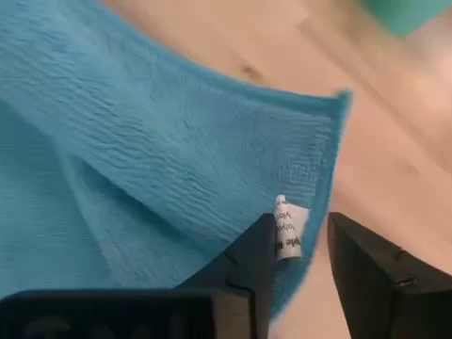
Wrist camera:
[INFO] L/R offset to the small white tag at x=289, y=229: 0.4 cm left.
